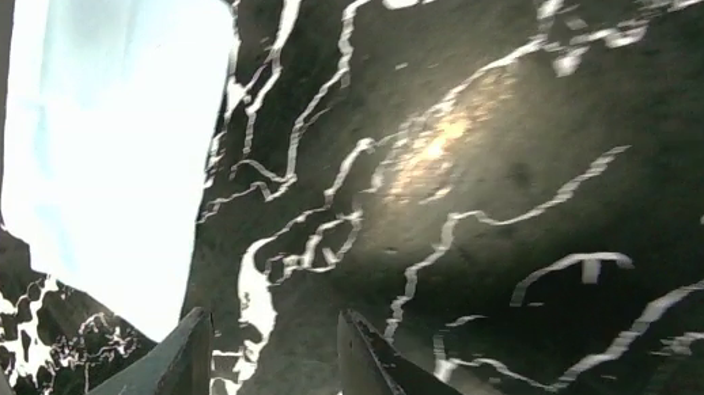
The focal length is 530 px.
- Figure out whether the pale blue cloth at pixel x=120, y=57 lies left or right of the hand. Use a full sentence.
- Relative to the end effector, the pale blue cloth at pixel x=120, y=57 falls on the left.
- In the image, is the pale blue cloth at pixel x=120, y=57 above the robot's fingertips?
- Yes.
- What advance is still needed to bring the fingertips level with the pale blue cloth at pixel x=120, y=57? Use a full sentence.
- Ignoring sideways offset, the pale blue cloth at pixel x=120, y=57 is ahead of the fingertips along the approach axis by 0.09 m.
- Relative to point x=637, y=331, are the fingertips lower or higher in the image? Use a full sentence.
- In the image, the fingertips appear higher than point x=637, y=331.
